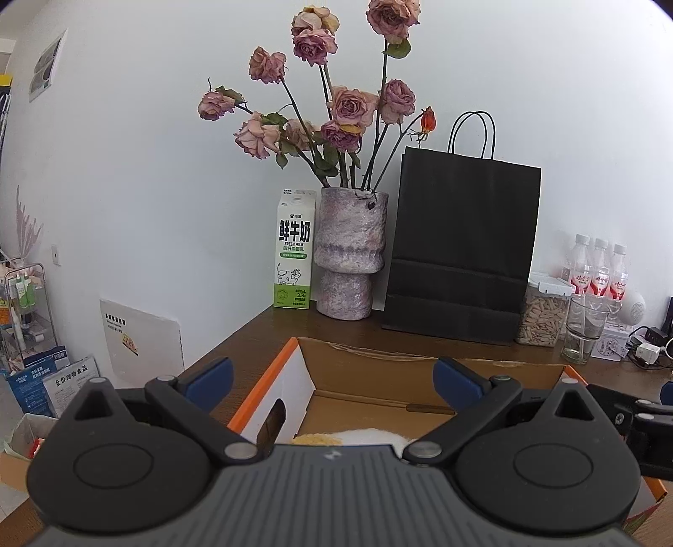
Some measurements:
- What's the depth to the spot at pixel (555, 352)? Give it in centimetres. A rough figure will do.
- Around 49 cm.
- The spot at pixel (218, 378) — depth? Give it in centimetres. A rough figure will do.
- About 12 cm from the camera.
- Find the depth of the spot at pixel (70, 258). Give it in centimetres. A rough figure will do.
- It's 97 cm away.
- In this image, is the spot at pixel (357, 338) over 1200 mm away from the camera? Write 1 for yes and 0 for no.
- 0
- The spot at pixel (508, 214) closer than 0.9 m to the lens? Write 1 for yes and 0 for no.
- 1
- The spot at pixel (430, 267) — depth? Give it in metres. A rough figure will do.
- I'd estimate 0.54 m.
